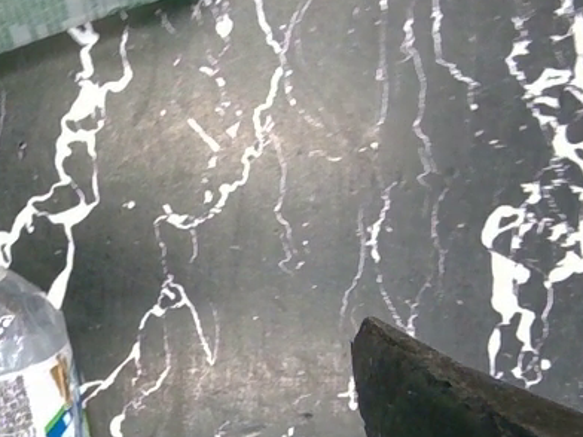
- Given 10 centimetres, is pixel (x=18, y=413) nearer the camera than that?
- no
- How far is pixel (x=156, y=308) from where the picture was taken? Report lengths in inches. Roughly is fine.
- It's 10 inches away.
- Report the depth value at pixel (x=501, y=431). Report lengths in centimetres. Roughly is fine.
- Around 9 centimetres.
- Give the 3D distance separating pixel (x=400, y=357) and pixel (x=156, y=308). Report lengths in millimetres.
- I'd say 159 millimetres.
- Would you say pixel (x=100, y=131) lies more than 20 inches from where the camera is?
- no
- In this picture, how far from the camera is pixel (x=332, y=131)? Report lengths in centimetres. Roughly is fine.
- That's 28 centimetres.
